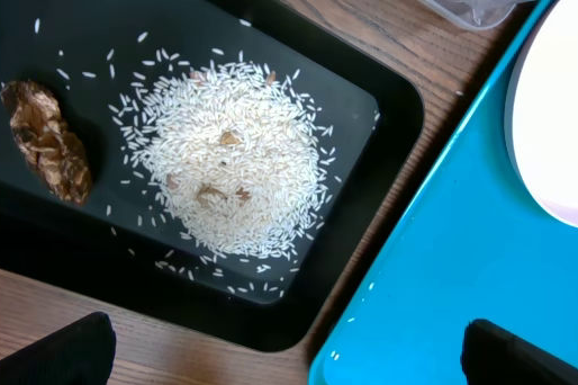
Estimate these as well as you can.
- How far in front of the tool tip does the black tray seen at x=2, y=223 sit along the approach axis, ignoring sideways offset?
- 0.118 m along the approach axis.
- Determine the left-right offset of the black tray seen at x=2, y=223 from the fingertips.
- Something like 0.172 m to the left.
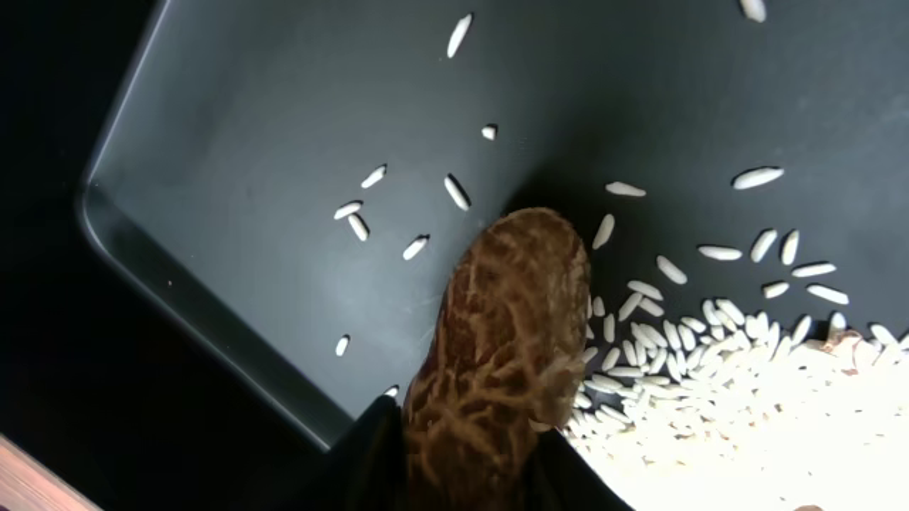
- How far in front of the tool tip does the black tray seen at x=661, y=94 sit along the approach axis, ignoring sideways offset?
- 0.006 m along the approach axis.
- Determine the left-right offset of the black tray from the fingertips.
- Something like 0.034 m to the right.
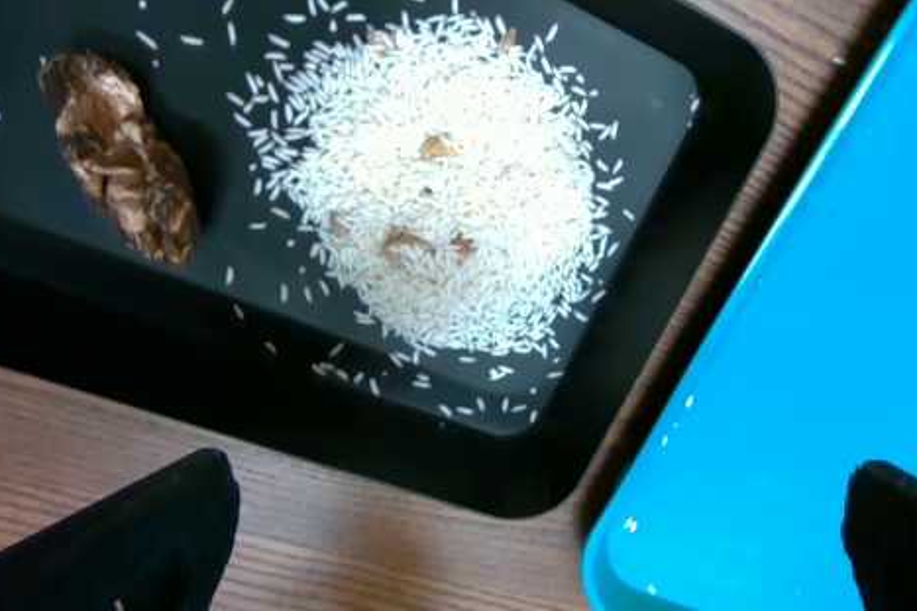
- How far in front of the tool tip does the black tray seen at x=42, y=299 sit along the approach axis, ignoring sideways offset?
- 0.119 m along the approach axis.
- Determine the left-right offset of the black tray from the fingertips.
- Something like 0.173 m to the left.
